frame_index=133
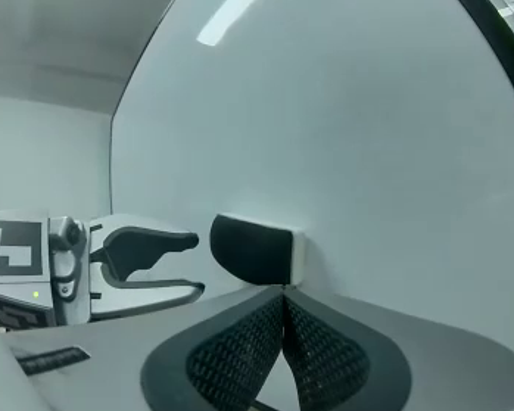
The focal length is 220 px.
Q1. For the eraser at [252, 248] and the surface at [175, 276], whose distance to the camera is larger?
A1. The surface at [175, 276] is the farther one.

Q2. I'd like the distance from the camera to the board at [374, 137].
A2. Depth: 14.2 cm.

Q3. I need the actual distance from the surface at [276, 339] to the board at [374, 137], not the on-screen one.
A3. roughly 14.3 cm

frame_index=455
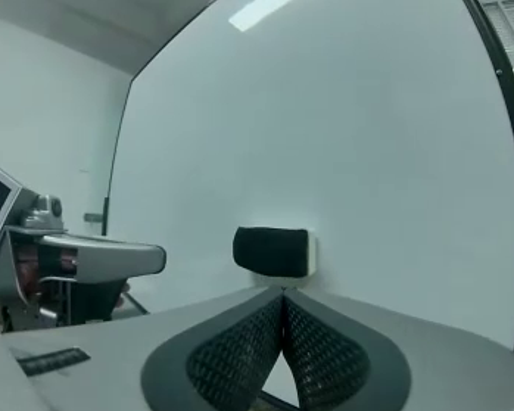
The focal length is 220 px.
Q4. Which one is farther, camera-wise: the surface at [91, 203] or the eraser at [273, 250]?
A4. The surface at [91, 203] is the more distant one.

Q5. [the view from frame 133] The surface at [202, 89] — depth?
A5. 31.1 cm.

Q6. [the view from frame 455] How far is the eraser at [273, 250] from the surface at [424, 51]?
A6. About 28.2 cm, straight-line.

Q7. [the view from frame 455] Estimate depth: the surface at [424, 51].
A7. It's roughly 16.3 cm from the lens.

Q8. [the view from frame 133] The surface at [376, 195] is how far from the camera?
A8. About 14.6 cm.

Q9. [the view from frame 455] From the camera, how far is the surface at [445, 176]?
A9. Approximately 16.0 cm.

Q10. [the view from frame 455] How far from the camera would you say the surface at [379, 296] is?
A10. About 19.9 cm from the camera.

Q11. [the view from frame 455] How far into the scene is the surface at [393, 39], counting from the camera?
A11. Close to 18.5 cm.

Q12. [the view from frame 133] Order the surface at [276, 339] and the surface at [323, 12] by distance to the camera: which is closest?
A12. The surface at [276, 339], I think.

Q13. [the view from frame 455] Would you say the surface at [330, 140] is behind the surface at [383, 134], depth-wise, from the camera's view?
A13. Yes

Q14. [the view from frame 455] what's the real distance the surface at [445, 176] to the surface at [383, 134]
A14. The distance is about 7.5 cm.

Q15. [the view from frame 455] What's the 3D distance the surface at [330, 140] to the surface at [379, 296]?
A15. About 17.8 cm apart.

